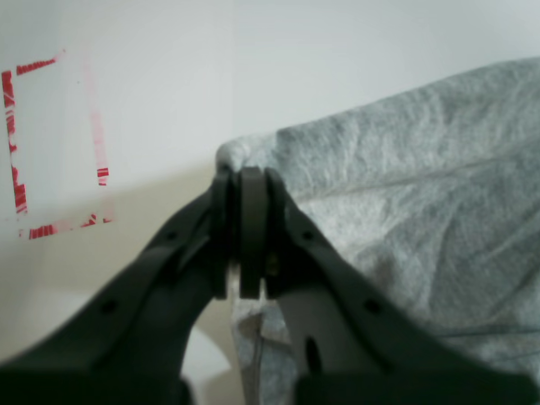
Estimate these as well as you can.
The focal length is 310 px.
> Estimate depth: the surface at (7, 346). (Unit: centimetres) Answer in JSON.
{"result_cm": 21.4}
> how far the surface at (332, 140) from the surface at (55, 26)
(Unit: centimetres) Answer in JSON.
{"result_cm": 26.7}
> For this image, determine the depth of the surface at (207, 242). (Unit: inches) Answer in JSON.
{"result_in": 3.4}
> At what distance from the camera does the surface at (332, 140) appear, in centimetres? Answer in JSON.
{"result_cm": 20.1}
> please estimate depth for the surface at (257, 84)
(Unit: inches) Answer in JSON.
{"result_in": 9.1}
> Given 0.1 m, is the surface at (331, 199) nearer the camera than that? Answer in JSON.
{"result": false}
